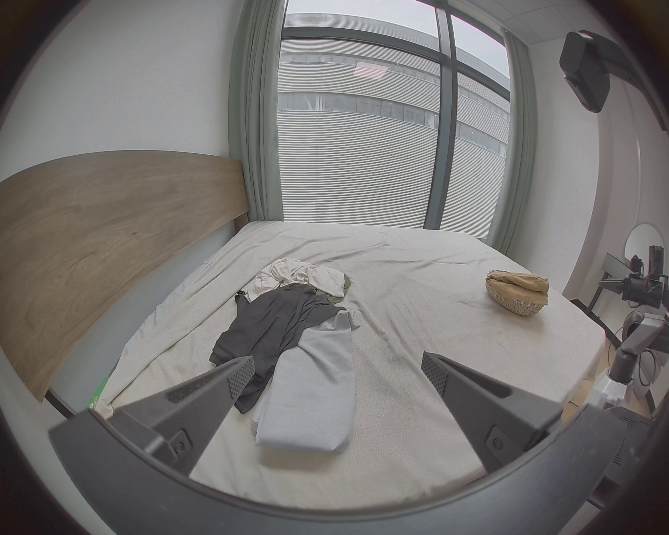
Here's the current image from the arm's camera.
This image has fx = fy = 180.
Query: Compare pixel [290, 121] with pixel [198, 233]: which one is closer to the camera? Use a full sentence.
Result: From the camera's viewpoint, the closer of pixel [290, 121] and pixel [198, 233] is pixel [198, 233].
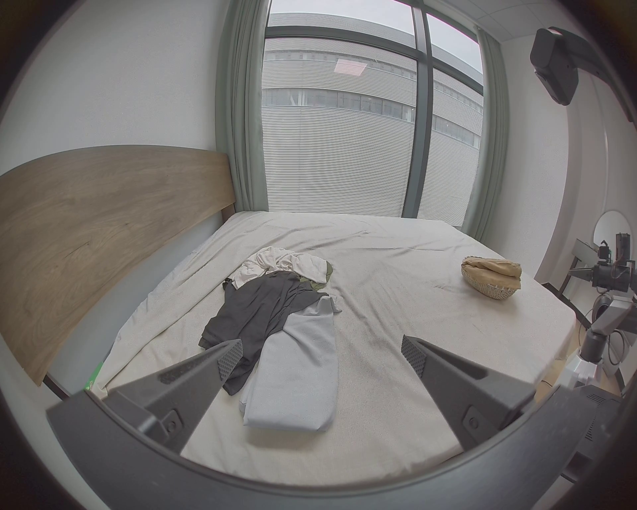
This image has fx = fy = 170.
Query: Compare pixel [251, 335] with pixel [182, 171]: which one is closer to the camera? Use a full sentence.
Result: From the camera's viewpoint, the closer of pixel [251, 335] and pixel [182, 171] is pixel [251, 335].
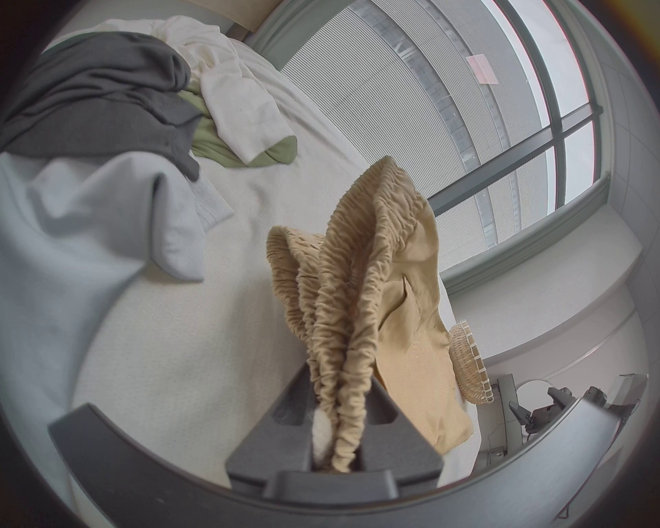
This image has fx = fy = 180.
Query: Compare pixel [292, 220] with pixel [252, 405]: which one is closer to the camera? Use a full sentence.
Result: From the camera's viewpoint, the closer of pixel [292, 220] and pixel [252, 405] is pixel [252, 405].
